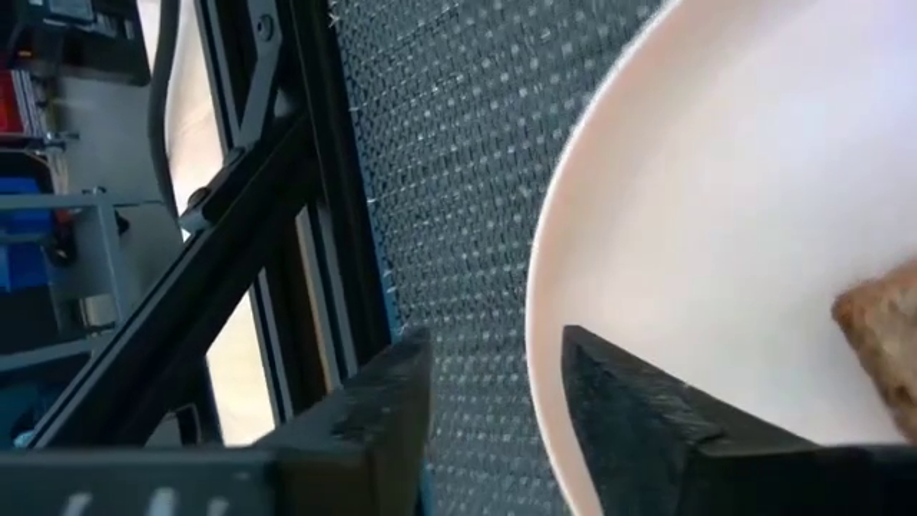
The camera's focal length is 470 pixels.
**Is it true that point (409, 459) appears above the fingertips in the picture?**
No.

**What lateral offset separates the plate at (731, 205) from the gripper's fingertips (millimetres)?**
Approximately 51 millimetres right.

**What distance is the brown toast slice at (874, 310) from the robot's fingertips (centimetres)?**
Around 7.5 centimetres to the brown toast slice at (874, 310).

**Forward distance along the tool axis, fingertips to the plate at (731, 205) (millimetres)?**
7 millimetres ahead.

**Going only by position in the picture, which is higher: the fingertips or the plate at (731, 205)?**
The plate at (731, 205) is higher in the picture.

